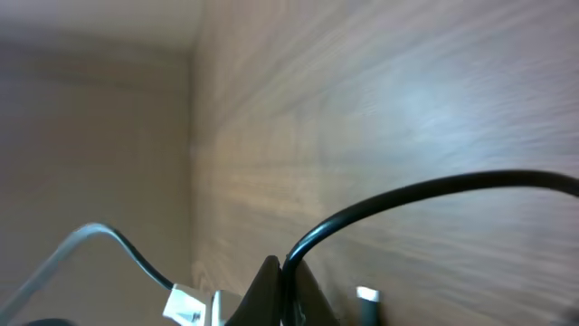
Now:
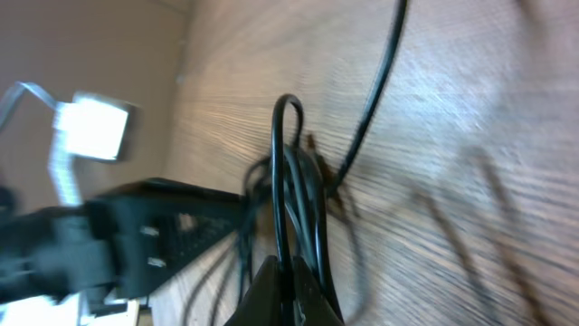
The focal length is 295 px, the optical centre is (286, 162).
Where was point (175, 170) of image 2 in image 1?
[204, 232]
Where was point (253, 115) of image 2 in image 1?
[264, 175]
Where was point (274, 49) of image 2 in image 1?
[269, 122]
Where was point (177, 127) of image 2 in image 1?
[198, 193]
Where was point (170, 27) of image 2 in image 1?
[173, 108]
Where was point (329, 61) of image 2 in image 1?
[311, 129]
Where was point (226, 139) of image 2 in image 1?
[246, 197]
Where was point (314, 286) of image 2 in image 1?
on the gripper
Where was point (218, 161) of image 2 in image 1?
[243, 217]
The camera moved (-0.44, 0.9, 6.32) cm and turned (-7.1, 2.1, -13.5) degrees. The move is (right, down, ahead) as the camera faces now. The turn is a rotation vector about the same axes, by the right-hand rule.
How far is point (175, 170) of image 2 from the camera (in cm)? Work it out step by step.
Match in image 1: (204, 232)
Lens distortion: small
With the camera's turn undone = (204, 232) rotated by (7.1, -2.1, 13.5) degrees = (184, 173)
Parallax in x = 184 − 175 = 9 px, too small to triangulate
Depth ≈ 56.6 cm
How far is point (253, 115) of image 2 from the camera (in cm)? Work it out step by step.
Match in image 1: (264, 175)
Lens distortion: small
With the camera's turn undone = (264, 175) rotated by (7.1, -2.1, 13.5) degrees = (255, 132)
Parallax in y = 132 − 115 = 17 px
Pixels from centre = 132 − 162 = -30 px
Depth = (focal length × move down − pixels from centre × move ahead) / parallax = (295 × 0.9 − (-30) × 6.32) / 17 = (265.5 − (-189.6)) / 17 = 455.1 / 17 = 26.8 cm
